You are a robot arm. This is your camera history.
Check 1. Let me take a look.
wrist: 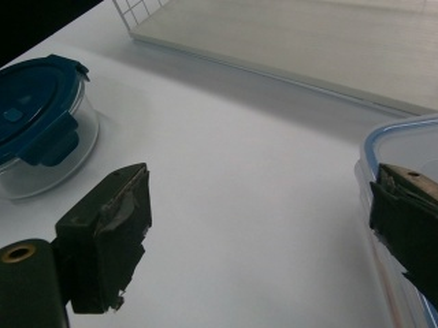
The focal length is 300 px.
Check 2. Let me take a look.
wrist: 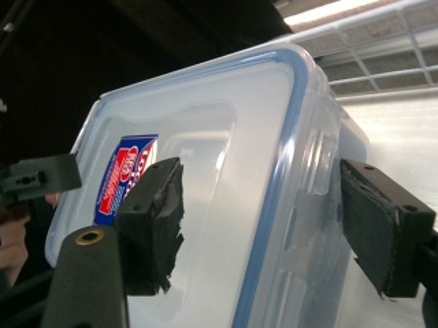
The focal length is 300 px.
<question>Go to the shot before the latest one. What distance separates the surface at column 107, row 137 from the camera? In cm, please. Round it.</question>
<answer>32 cm</answer>
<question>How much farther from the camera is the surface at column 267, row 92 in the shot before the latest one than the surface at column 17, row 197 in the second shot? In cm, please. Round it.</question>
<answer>10 cm</answer>
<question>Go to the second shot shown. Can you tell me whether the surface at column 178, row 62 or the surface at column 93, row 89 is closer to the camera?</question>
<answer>the surface at column 93, row 89</answer>
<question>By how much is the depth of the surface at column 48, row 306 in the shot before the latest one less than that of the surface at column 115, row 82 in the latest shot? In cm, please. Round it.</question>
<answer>121 cm</answer>
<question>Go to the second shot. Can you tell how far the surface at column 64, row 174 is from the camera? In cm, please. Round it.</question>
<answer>19 cm</answer>
